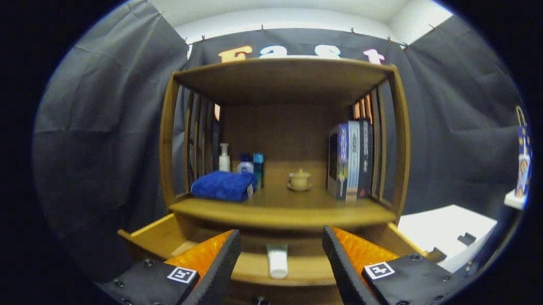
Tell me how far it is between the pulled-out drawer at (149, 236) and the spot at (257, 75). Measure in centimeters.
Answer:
Roughly 51.4 cm.
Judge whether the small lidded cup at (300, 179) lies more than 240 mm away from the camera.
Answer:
Yes.
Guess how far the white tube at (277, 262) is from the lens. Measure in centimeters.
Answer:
Roughly 28.5 cm.
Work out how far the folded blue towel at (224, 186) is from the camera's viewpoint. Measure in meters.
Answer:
Roughly 0.469 m.
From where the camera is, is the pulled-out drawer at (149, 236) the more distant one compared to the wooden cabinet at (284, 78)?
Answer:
No.
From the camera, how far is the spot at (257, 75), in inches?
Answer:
Roughly 16.0 in.
